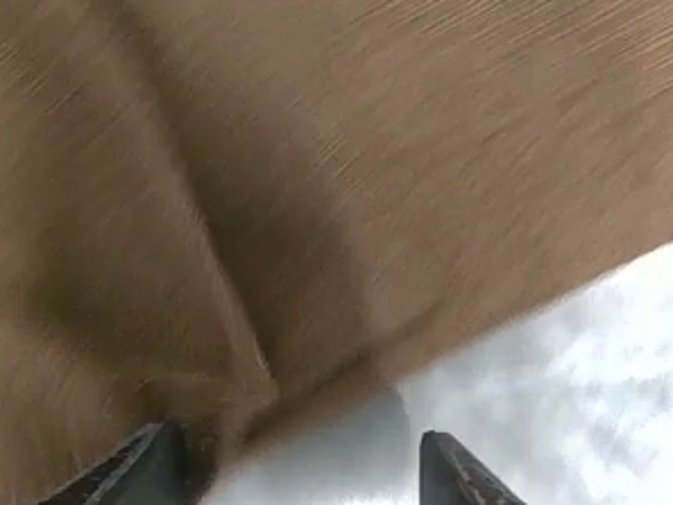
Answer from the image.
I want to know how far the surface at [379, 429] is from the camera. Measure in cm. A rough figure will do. Maybe 16 cm.
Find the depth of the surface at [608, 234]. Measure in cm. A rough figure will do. 16 cm.
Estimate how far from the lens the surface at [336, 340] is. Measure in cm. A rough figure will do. That's 16 cm.
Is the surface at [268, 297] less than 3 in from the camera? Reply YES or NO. NO
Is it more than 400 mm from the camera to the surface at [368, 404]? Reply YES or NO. NO
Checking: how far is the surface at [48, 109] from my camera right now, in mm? Estimated at 151 mm.
